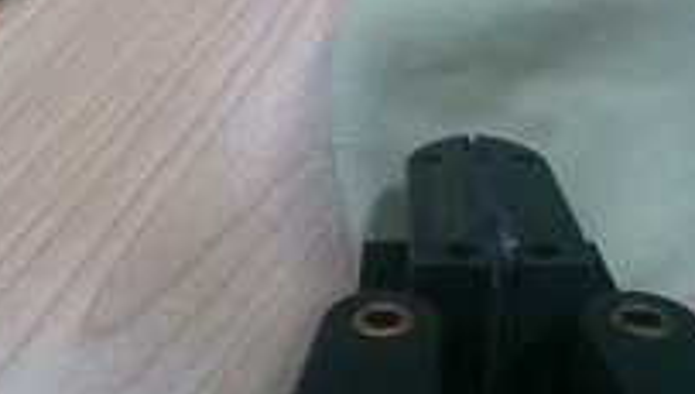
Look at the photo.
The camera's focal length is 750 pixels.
In this picture, how far from the camera is pixel x=686, y=32? [centimetres] Tell me briefly.
Pixel x=686, y=32 sits about 11.0 centimeters away.
What distance is pixel x=121, y=375 from the camera at? [centimetres] Tell me briefly.
Depth: 10.9 centimeters.
Kindly provide the distance between pixel x=422, y=56 and pixel x=542, y=15. [centimetres] Tell me briefly.
Roughly 2.0 centimeters in a straight line.
Could you estimate how far pixel x=22, y=207 is from the camera? [centimetres] Tell me briefly.
About 12.2 centimeters.
Does pixel x=542, y=15 fall at a range of less than 20 centimeters from the camera? Return a boolean.
true
